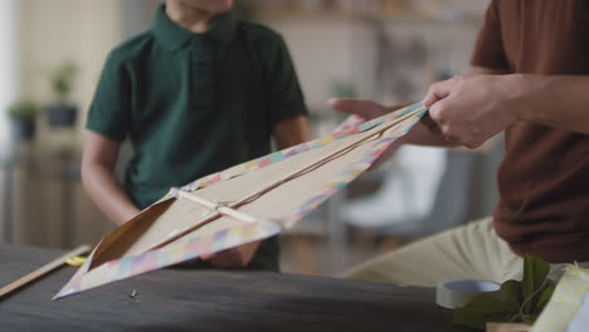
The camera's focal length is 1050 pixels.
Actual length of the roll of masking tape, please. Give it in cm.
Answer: Around 9 cm.
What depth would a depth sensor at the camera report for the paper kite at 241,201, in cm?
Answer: Around 144 cm.
